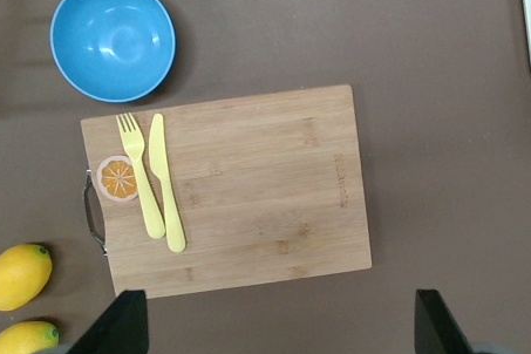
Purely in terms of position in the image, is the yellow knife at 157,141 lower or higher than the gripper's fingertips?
In the image, the yellow knife at 157,141 appears higher than the gripper's fingertips.

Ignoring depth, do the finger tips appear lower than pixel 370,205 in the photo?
Yes.

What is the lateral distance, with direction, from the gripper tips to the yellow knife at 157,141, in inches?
Close to 6.9 in to the left.

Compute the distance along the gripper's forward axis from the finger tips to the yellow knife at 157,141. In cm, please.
38.7 cm forward.

